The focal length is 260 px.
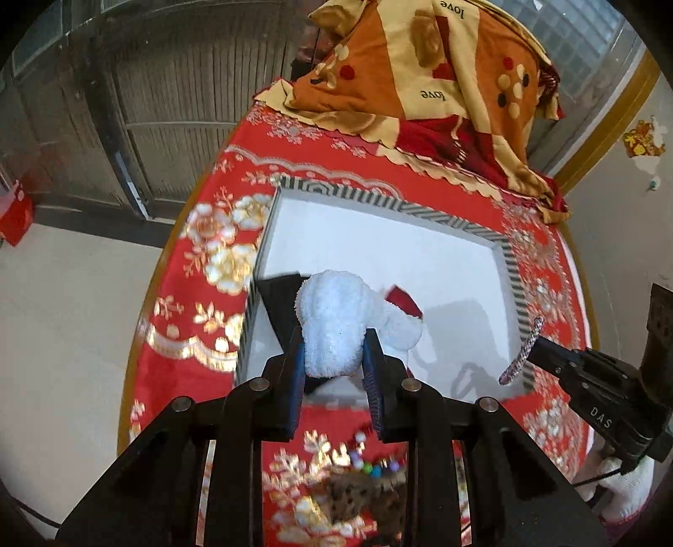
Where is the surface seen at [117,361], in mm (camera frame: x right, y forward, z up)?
(-943, 793, -379)

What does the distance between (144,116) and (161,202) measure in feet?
1.615

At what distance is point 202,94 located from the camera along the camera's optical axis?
0.569 meters

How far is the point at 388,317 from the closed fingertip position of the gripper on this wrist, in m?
0.032

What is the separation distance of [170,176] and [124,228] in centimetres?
48.4

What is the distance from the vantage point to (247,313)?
0.667 ft

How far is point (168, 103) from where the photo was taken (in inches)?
22.69

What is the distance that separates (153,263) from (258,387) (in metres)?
1.262

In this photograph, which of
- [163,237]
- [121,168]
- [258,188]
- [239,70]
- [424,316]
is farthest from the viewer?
[163,237]

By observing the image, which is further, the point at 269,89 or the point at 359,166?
the point at 269,89

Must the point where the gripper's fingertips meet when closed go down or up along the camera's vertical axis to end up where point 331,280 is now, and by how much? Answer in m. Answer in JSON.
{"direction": "up", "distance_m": 0.032}

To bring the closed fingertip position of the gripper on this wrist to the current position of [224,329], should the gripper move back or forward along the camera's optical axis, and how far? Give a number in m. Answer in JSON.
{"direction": "forward", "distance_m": 0.093}

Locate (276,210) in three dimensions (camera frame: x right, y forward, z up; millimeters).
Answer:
(-64, 285, 73)

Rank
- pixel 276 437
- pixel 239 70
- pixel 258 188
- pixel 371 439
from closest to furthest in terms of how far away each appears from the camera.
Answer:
pixel 276 437
pixel 371 439
pixel 258 188
pixel 239 70

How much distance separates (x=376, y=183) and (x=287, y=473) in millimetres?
369

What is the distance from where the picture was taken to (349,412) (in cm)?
21.5

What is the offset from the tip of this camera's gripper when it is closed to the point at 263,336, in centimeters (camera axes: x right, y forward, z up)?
(-6.3, 9.7, -2.2)

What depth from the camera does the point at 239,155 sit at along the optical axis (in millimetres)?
312

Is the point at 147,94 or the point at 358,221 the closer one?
the point at 358,221

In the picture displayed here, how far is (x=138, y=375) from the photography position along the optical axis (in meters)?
0.173

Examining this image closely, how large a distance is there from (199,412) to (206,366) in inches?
6.40

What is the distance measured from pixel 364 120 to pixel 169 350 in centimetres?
43.6

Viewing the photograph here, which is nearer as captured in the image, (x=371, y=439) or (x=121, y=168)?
(x=371, y=439)

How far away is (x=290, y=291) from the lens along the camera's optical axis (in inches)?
8.72

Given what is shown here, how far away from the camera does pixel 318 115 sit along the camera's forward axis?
15.34 inches

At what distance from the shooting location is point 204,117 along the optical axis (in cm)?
64.7

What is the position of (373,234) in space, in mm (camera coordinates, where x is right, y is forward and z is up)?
(48, 304, 48)
